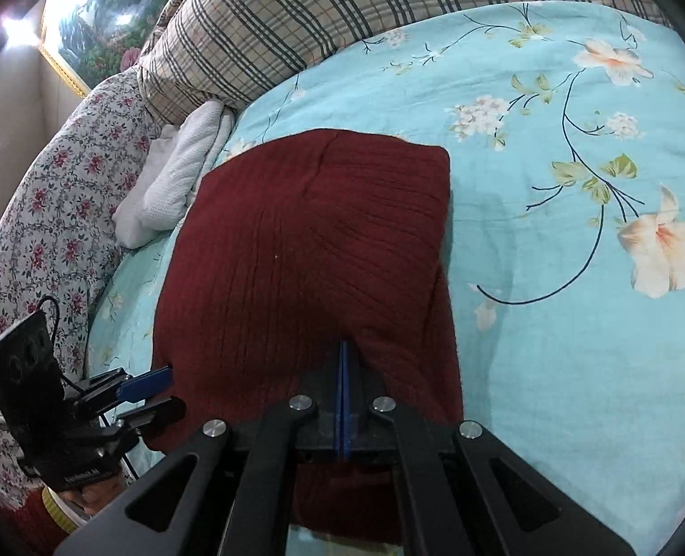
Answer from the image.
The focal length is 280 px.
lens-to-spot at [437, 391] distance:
9.9 cm
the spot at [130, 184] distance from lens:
54.4 cm
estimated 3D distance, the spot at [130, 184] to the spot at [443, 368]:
80.7 cm
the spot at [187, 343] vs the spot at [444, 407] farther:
the spot at [187, 343]
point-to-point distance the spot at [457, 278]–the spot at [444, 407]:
7.4 cm
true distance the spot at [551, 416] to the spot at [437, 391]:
5.2 cm
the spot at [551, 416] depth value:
7.6 cm
